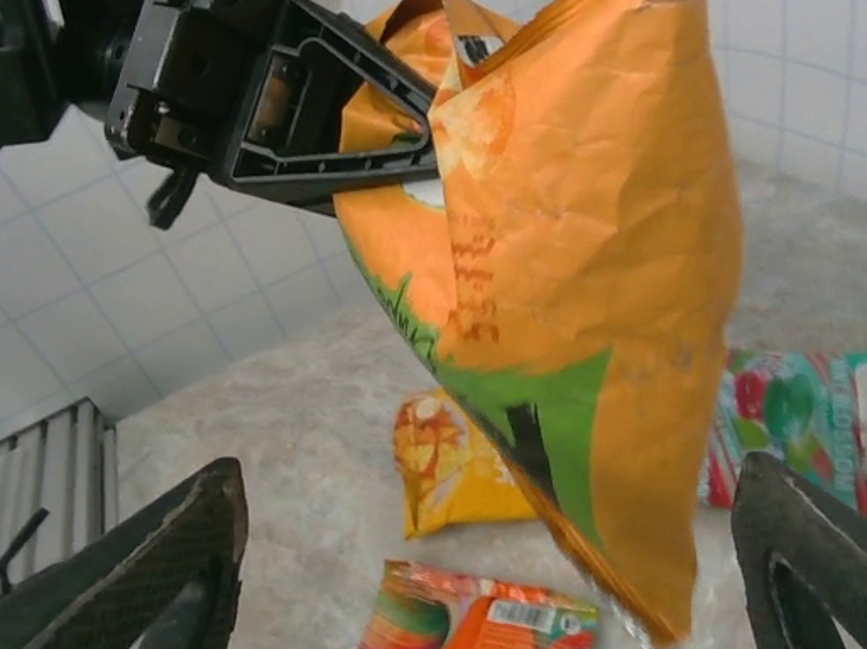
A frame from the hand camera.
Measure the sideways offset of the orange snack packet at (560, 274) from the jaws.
Right: 15 millimeters.
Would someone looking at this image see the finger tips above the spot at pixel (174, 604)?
Yes.
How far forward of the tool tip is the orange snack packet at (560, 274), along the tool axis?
About 55 millimeters.
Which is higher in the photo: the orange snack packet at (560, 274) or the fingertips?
The orange snack packet at (560, 274).
